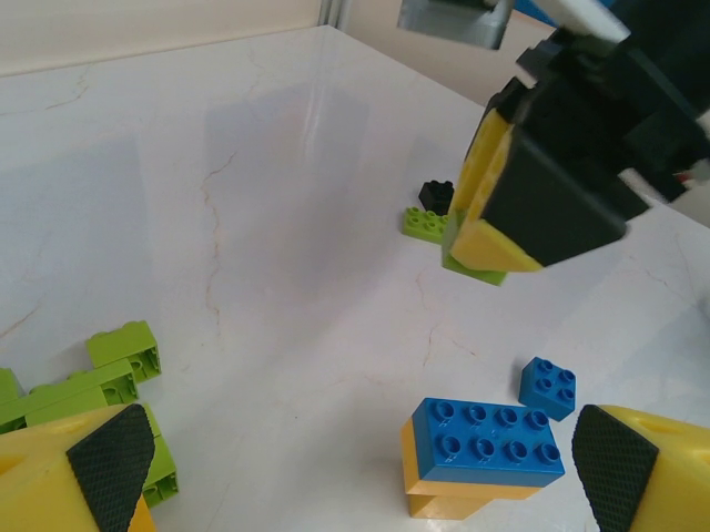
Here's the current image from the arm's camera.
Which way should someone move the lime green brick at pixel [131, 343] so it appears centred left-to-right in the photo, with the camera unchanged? Right.
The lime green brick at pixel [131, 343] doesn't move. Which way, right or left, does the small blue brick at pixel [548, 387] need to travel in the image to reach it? Left.
